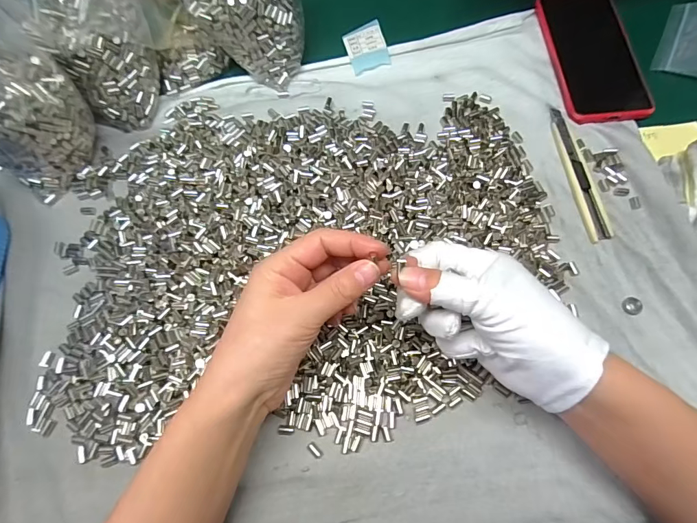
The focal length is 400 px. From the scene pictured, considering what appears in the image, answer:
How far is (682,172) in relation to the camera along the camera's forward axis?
0.332 meters

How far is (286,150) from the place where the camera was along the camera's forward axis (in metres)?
0.361

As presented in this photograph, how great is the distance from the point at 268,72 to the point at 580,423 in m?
0.390

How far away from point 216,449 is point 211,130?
28.2 cm

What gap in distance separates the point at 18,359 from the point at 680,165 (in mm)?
561

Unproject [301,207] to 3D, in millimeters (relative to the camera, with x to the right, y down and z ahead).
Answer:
(-39, -46, 337)

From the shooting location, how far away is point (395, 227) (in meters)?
0.324

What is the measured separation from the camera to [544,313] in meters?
0.220

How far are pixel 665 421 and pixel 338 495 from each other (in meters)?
0.203

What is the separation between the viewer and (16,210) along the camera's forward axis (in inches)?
14.34

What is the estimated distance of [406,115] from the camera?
1.262 ft

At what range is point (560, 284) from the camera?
31.2 centimetres

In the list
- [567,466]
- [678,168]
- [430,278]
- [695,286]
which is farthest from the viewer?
[678,168]

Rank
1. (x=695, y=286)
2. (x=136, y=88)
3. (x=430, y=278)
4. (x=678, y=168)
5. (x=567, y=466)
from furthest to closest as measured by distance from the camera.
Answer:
(x=136, y=88), (x=678, y=168), (x=695, y=286), (x=567, y=466), (x=430, y=278)

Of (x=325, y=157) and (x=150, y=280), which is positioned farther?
(x=325, y=157)

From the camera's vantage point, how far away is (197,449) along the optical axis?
21.5 cm

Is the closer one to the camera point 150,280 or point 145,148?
point 150,280

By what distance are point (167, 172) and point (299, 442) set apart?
253 millimetres

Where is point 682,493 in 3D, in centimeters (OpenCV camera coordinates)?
(18.4, 12.8, 21.0)

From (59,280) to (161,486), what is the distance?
212mm

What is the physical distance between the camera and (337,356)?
0.293m

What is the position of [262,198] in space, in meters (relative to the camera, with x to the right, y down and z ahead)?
(-0.072, -0.053, 0.339)
